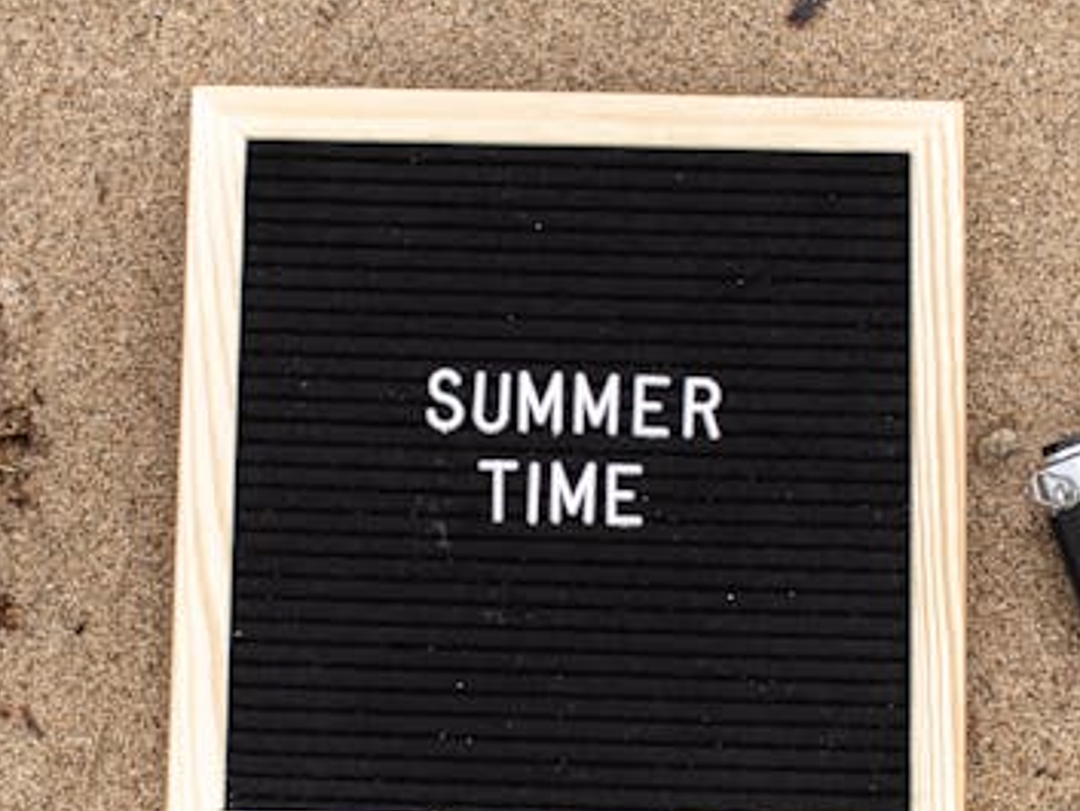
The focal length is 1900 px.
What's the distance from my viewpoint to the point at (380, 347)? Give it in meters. roughly 0.635 m
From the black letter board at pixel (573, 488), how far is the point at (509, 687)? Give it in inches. roughly 2.7 in
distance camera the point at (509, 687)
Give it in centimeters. roughly 63.0 cm
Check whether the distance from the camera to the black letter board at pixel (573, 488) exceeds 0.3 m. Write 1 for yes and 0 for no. 1
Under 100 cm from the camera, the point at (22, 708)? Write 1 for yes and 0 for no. 1
